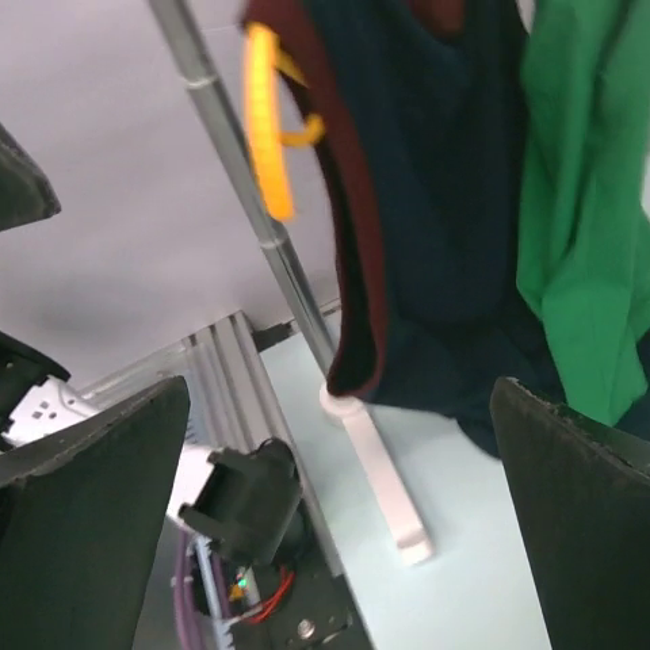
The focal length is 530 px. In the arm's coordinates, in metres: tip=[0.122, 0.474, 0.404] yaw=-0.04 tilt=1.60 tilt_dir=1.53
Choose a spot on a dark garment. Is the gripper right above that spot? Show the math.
Dark garment: at (421, 111)
Spot straight below the gripper: (467, 642)
Gap right in the picture ≈ 0.039 m, after correcting for the viewing angle (in raw pixels, the point is left of the landing spot)
Gap up in the picture ≈ 0.233 m
Picture right, in the arm's axes = (cos(yaw), sin(yaw)) = (cos(-0.04), sin(-0.04)) = (0.999, -0.040)
Picture up, in the arm's axes = (-sin(yaw), cos(yaw)) = (0.040, 0.999)
Move = gap right × picture right + gap up × picture up = 0.039 × (0.999, -0.040) + 0.233 × (0.040, 0.999) = (0.048, 0.231) m
Goal = tip + move = (0.122, 0.474) + (0.048, 0.231) = (0.170, 0.705) m
Distance to move = √(0.048² + 0.231²) = 0.236 m
Lined up (within 0.02 m)? 0.236 ≥ 0.02, so no
